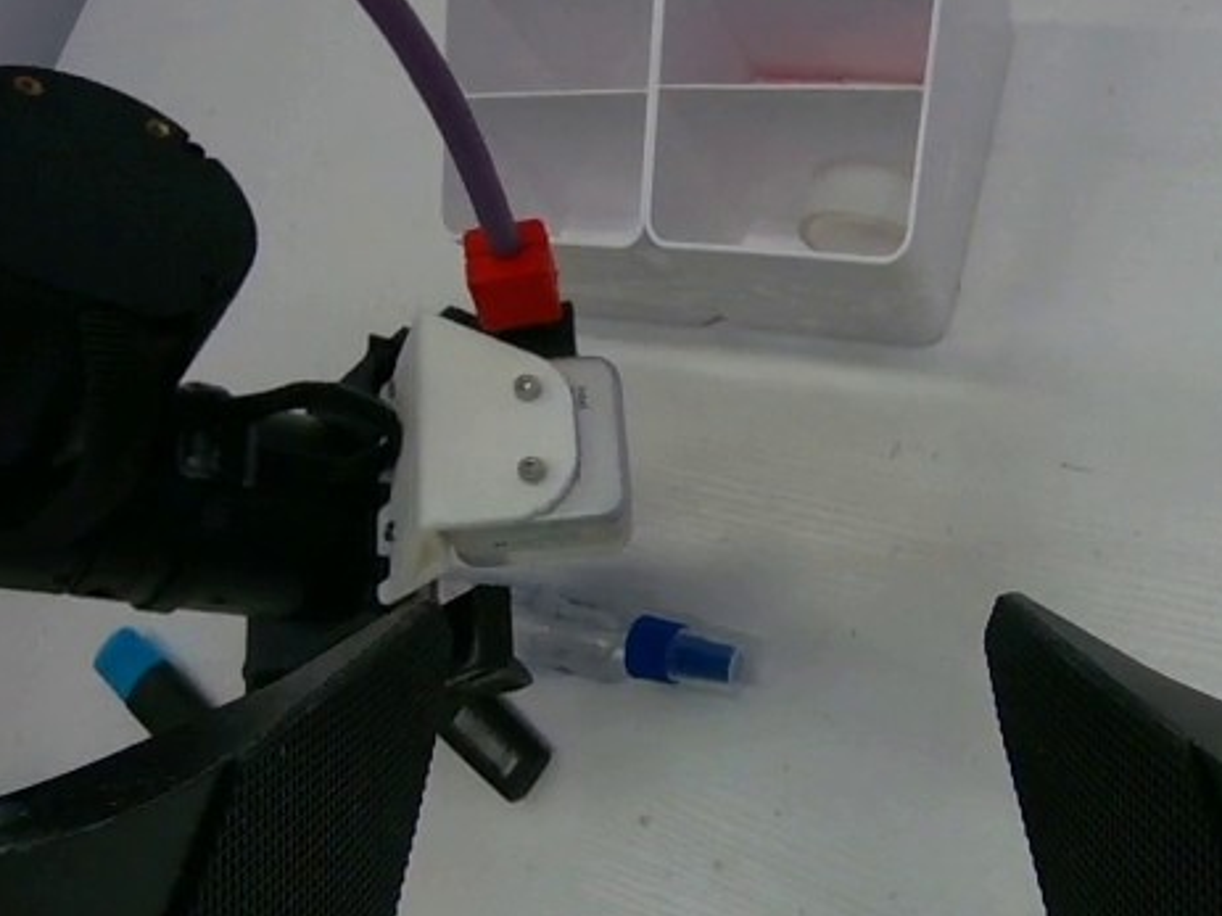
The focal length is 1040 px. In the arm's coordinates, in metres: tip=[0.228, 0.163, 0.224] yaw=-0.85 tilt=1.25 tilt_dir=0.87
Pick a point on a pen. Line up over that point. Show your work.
Pen: at (669, 655)
Going straight down, the gripper lands at: (992, 734)
Error right in the image ≈ -0.102 m
Error up in the image ≈ 0.029 m
Image right, in the arm's axes = (cos(yaw), sin(yaw)) = (cos(-0.85), sin(-0.85)) = (0.660, -0.751)
Image up, in the arm's axes = (-sin(yaw), cos(yaw)) = (0.751, 0.660)
Move = error right × image right + error up × image up = -0.102 × (0.660, -0.751) + 0.029 × (0.751, 0.660) = (-0.046, 0.096) m
Goal = tip + move = (0.228, 0.163) + (-0.046, 0.096) = (0.182, 0.259) m
Length of the move = √((-0.046)² + 0.096²) = 0.106 m
Already lined up (within 0.02 m)? 0.106 ≥ 0.02, so no
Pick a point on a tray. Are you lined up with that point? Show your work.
Tray: at (962, 114)
Going straight down, the gripper lands at: (992, 734)
Error right in the image ≈ 0.017 m (measured parallel to the ground, though from here the point appears left of the landing spot)
Error up in the image ≈ 0.195 m
Image right, in the arm's axes = (cos(yaw), sin(yaw)) = (cos(-0.85), sin(-0.85)) = (0.660, -0.751)
Image up, in the arm's axes = (-sin(yaw), cos(yaw)) = (0.751, 0.660)
Move = error right × image right + error up × image up = 0.017 × (0.660, -0.751) + 0.195 × (0.751, 0.660) = (0.158, 0.116) m
Goal = tip + move = (0.228, 0.163) + (0.158, 0.116) = (0.386, 0.279) m
Length of the move = √(0.158² + 0.116²) = 0.196 m
Lined up (within 0.02 m)? 0.196 ≥ 0.02, so no
